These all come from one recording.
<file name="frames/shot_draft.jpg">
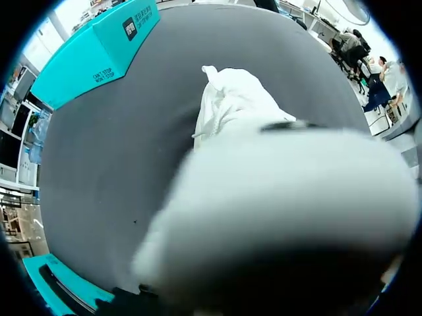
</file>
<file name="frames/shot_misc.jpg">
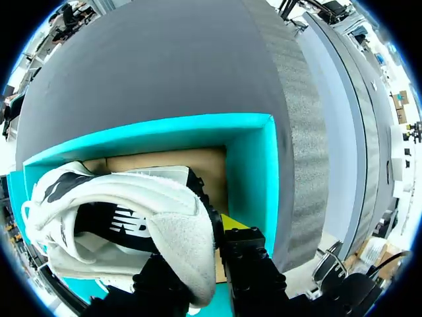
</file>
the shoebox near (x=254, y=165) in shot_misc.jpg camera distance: 10.6 cm
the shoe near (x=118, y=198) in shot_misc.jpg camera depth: 6.7 cm
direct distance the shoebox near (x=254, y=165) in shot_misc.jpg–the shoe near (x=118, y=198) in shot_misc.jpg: 9.9 cm
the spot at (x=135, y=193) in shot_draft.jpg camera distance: 15.7 cm
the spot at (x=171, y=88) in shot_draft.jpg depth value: 19.0 cm
